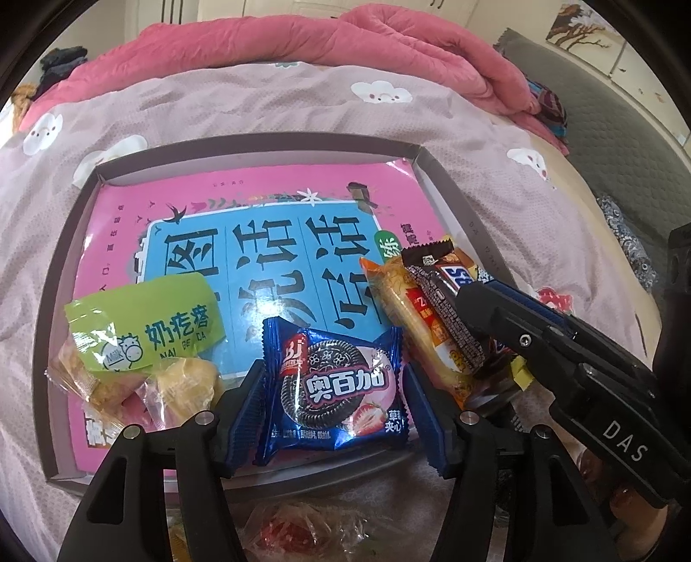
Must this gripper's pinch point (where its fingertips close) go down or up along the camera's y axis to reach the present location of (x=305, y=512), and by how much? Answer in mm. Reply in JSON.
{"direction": "down", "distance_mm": 44}

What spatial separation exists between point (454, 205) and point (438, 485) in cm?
20.8

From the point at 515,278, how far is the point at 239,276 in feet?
0.753

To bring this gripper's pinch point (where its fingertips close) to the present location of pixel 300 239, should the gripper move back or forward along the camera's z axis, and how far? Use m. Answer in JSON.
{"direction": "forward", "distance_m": 0.039}

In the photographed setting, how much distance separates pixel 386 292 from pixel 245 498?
0.121 meters

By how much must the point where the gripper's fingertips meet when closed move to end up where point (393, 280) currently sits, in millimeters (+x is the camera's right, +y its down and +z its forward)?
(29, -43, 11)

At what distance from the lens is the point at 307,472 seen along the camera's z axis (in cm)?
9.6

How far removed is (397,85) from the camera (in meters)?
0.323

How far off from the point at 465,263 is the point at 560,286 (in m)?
0.180

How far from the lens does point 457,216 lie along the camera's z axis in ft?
0.663

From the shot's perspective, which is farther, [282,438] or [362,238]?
[362,238]

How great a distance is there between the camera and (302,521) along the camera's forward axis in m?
0.071

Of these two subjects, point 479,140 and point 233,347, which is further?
point 479,140

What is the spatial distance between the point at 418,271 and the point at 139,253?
175mm

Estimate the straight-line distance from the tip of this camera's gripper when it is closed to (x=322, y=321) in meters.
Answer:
0.028

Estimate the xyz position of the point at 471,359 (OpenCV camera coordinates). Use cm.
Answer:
(6.7, 3.2, 12.1)

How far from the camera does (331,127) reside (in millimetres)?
235

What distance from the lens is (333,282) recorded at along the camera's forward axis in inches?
6.29

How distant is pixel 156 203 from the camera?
0.157 metres

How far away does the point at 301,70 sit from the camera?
0.298m

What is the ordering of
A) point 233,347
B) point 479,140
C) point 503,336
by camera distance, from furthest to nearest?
point 479,140, point 233,347, point 503,336

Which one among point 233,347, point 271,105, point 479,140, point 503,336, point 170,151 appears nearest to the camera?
point 503,336

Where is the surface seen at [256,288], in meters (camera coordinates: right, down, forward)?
(-0.048, -0.004, 0.146)

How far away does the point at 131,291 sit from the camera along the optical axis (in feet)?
0.302

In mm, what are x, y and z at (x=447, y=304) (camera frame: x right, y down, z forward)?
(55, 4, 129)

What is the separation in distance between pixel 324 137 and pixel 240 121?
0.107m

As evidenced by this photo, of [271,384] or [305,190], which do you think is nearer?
[271,384]
